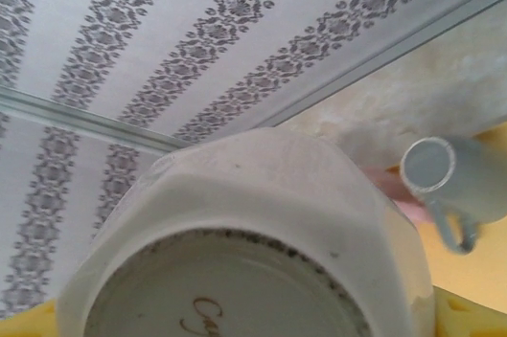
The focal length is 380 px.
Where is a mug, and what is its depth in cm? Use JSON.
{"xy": [457, 175], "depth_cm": 31.9}
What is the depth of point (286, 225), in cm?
6.1
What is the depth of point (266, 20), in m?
0.536
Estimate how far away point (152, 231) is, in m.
0.064
